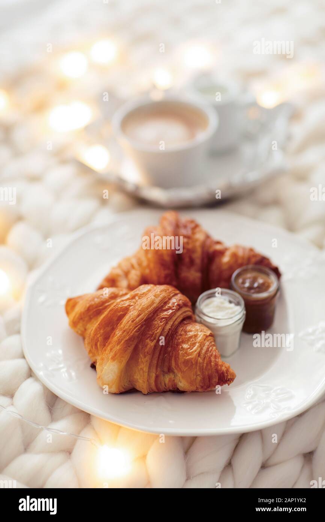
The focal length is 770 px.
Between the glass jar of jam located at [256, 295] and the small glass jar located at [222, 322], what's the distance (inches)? 1.5 in
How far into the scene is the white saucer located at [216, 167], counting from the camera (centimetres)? 75.0 cm
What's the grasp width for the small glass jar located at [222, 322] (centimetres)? 3.4 cm
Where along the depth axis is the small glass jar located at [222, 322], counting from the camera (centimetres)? 54.9 cm
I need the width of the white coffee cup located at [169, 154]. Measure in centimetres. 9.5 cm
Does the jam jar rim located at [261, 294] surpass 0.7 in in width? yep
